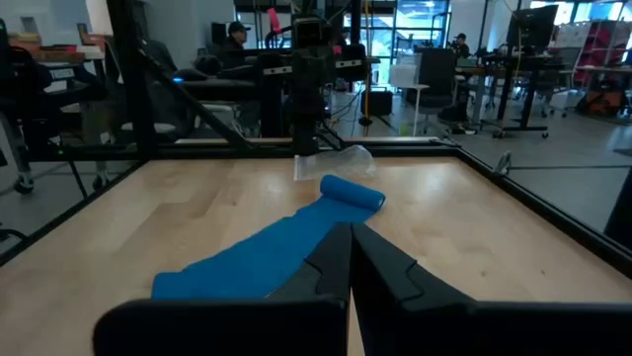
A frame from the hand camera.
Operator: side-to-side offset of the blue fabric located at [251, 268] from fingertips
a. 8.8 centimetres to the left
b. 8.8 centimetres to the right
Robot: a.
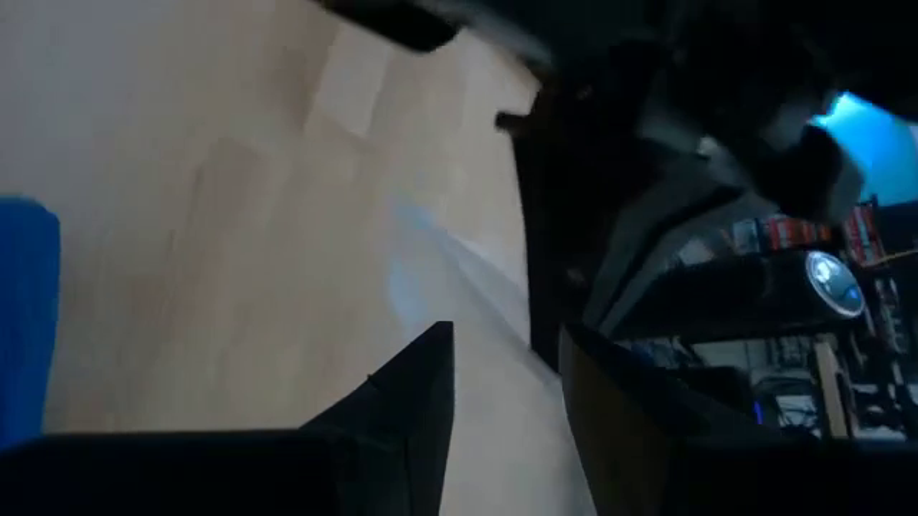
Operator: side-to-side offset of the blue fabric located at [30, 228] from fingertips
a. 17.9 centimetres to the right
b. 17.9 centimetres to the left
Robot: b.
